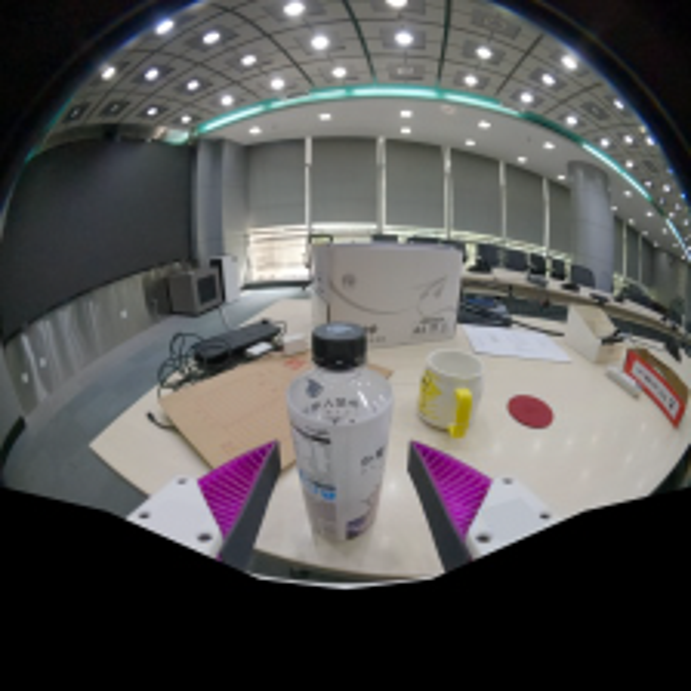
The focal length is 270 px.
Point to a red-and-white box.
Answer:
(652, 377)

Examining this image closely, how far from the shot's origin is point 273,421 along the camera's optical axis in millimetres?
353

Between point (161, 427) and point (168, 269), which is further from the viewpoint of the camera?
point (168, 269)

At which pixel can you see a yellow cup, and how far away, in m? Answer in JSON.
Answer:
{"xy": [451, 393], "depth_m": 0.311}

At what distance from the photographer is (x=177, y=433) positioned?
1.034 ft

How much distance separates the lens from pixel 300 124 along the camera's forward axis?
3331 millimetres

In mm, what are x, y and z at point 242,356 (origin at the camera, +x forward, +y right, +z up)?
(532, -219, -26)

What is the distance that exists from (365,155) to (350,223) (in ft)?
4.834

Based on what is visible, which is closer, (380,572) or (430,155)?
(380,572)

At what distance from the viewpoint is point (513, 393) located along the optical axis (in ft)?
1.340

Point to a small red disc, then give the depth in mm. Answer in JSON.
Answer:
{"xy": [532, 408], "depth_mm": 358}

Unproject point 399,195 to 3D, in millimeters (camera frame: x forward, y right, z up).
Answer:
(4609, 1015, 2879)

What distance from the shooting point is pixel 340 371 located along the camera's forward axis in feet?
0.476

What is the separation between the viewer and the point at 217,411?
1.162 ft

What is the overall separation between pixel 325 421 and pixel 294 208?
17.513ft

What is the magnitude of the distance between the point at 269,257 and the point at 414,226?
2.927m

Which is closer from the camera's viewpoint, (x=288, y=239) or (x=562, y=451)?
(x=562, y=451)

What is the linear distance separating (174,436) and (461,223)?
5.764 metres

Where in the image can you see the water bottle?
(340, 442)

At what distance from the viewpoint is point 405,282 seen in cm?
53.8

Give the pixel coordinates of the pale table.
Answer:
(587,448)

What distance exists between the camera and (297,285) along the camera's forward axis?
16.254 feet
